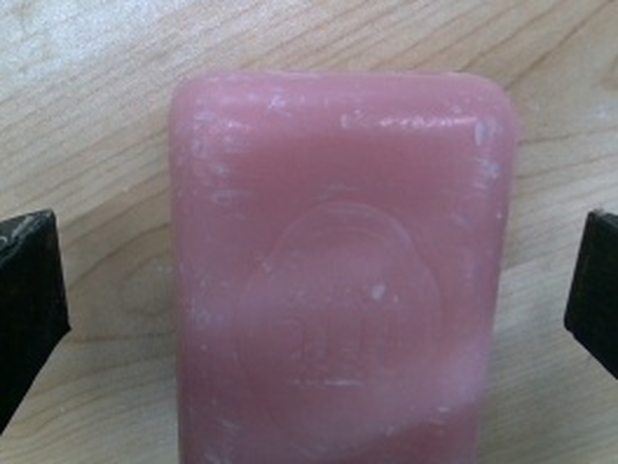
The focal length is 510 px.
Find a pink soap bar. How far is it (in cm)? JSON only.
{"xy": [340, 291], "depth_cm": 7.7}
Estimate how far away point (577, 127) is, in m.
0.10
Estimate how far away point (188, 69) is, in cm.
9.8
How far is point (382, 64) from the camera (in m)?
0.10
